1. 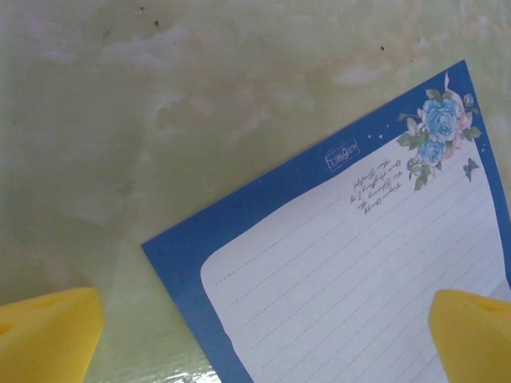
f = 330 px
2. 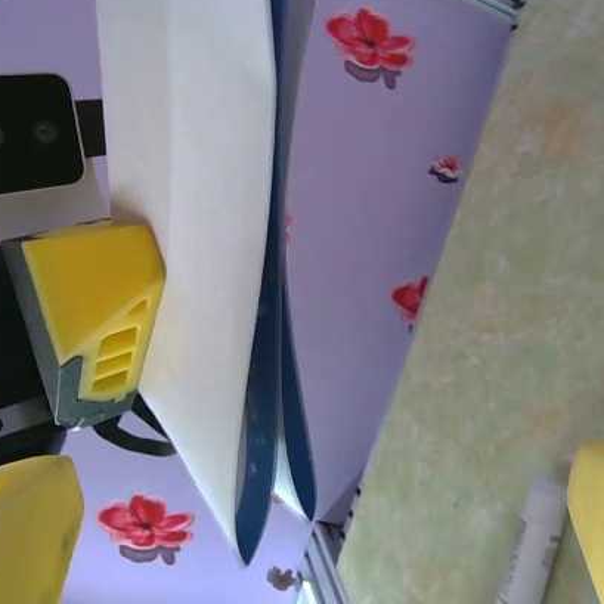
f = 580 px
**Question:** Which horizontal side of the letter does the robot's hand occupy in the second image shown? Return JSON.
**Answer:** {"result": "right"}

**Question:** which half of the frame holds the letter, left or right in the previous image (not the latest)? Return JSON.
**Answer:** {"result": "right"}

